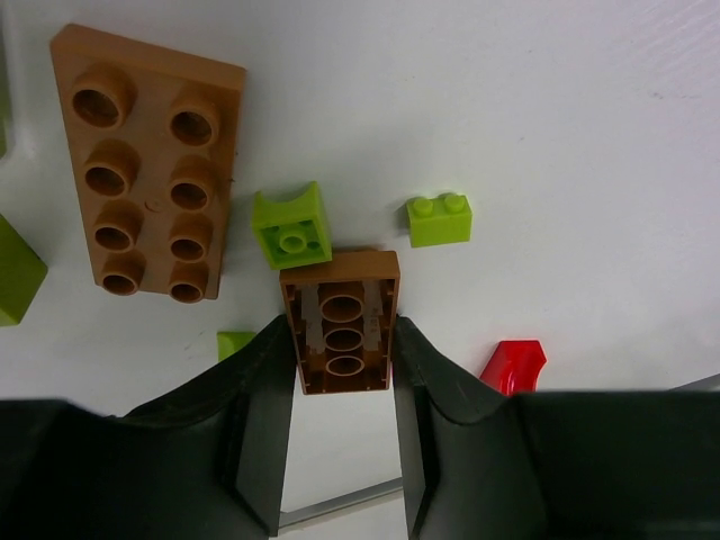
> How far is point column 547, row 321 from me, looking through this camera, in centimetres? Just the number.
16.1
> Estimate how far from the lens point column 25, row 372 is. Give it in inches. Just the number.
6.3
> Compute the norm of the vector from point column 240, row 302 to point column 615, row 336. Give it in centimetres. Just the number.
14.4
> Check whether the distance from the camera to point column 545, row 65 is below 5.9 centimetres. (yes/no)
No
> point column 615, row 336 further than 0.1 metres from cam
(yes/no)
Yes
